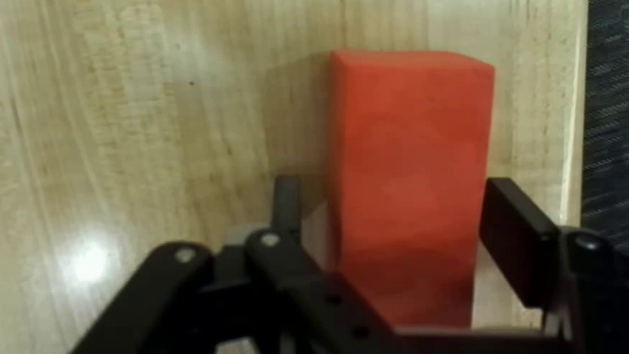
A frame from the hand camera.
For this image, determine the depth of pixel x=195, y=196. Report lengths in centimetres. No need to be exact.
17 cm

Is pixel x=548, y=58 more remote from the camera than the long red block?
Yes

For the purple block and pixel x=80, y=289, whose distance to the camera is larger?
No purple block visible

